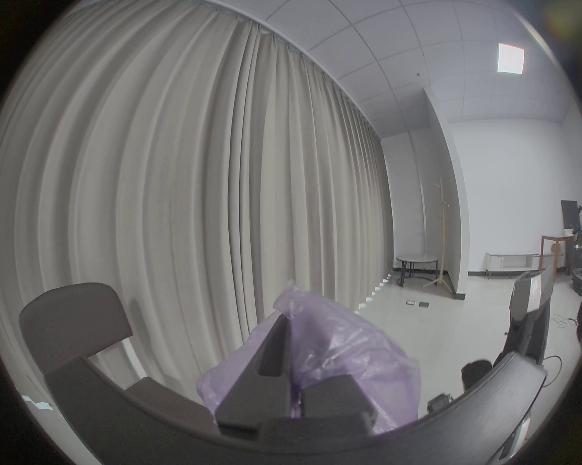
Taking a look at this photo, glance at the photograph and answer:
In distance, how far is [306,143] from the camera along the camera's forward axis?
3.444 feet

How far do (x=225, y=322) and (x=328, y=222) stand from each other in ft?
3.145

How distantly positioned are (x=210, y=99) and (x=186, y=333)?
3.687 ft

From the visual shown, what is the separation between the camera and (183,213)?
1.770 ft

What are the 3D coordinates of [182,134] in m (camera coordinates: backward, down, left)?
(-0.533, -0.437, 0.475)

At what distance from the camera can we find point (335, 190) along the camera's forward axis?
51.58 inches

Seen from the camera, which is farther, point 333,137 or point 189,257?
point 333,137

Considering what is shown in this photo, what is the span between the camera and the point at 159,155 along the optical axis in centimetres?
47.3

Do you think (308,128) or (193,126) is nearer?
(193,126)

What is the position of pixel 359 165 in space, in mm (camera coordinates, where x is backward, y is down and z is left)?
(-1687, -804, -818)

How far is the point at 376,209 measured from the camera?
2020mm

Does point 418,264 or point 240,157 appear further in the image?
point 418,264

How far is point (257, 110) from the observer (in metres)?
0.792

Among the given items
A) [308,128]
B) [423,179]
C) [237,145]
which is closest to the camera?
[237,145]

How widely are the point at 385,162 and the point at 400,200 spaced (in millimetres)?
863

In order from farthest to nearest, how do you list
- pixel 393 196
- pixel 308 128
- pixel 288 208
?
pixel 393 196 > pixel 308 128 > pixel 288 208

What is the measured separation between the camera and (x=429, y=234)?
7.490 feet

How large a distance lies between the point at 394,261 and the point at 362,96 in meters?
3.036

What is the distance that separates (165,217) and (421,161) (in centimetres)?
367.1

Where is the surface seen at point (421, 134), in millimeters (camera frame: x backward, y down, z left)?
(-2120, -1896, -2517)

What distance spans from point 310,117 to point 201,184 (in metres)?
0.996

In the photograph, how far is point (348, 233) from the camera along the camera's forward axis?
1435mm

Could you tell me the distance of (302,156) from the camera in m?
0.949
